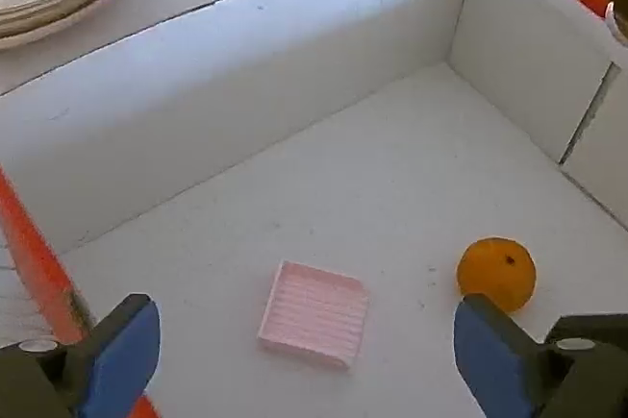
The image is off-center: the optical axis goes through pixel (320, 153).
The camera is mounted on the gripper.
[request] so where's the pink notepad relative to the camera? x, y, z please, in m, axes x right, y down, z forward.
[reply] [0.004, 0.084, 0.308]
